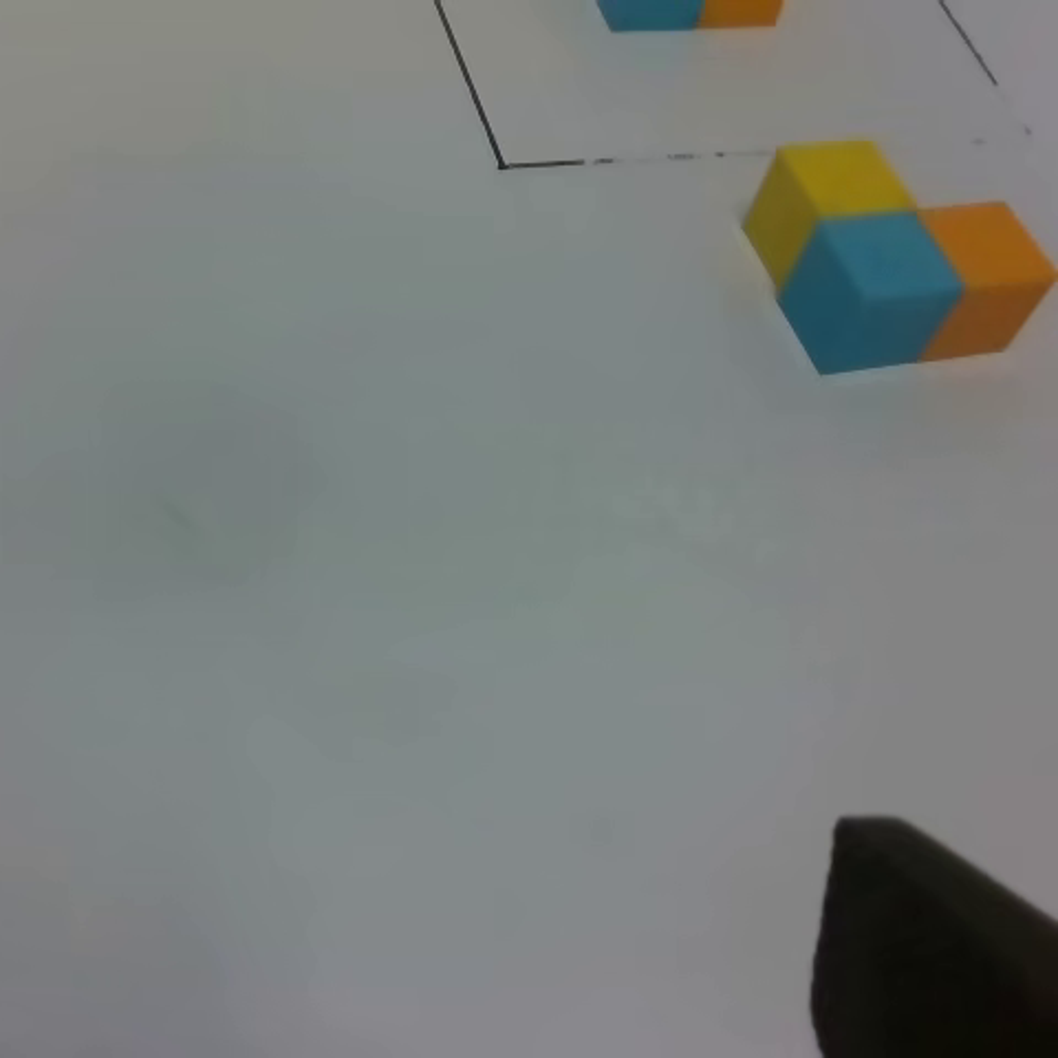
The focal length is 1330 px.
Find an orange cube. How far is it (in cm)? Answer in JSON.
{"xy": [1006, 274], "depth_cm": 46.0}
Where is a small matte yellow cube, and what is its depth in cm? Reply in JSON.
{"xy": [821, 181], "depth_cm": 48.5}
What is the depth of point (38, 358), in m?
0.444
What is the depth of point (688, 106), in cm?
56.4
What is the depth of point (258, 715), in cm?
37.6
